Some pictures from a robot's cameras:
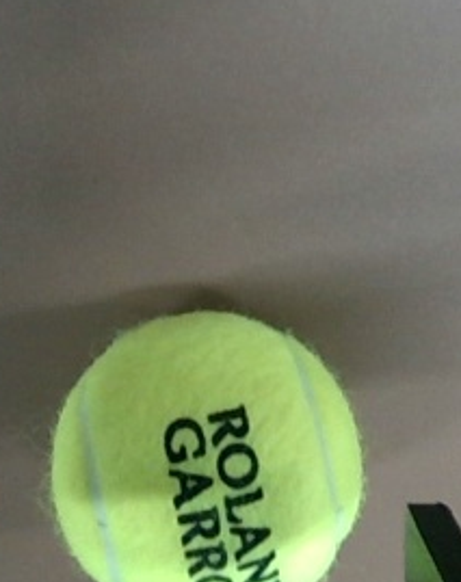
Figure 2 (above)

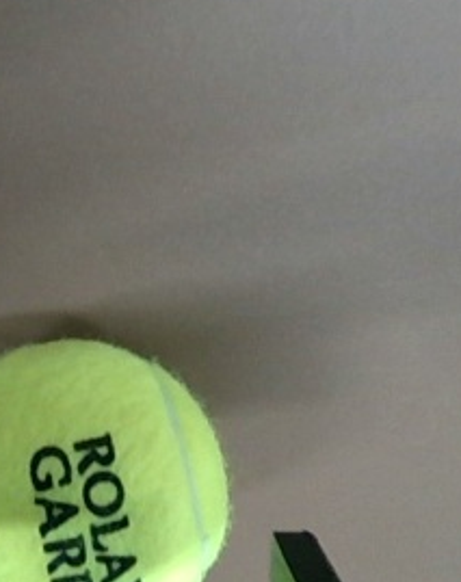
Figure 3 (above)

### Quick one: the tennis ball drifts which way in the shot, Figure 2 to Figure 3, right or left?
left

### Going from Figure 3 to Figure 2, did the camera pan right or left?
left

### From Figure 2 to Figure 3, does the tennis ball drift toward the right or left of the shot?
left

